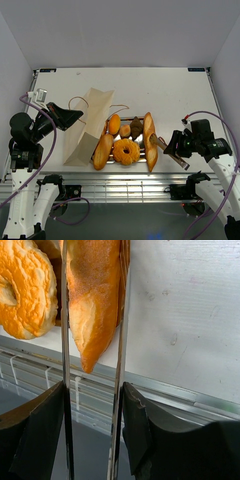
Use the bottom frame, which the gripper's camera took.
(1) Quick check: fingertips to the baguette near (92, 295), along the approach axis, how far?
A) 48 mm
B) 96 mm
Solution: B) 96 mm
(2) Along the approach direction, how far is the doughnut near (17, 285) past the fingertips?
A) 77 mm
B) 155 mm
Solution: B) 155 mm
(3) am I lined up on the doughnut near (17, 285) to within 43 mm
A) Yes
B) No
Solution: B) No
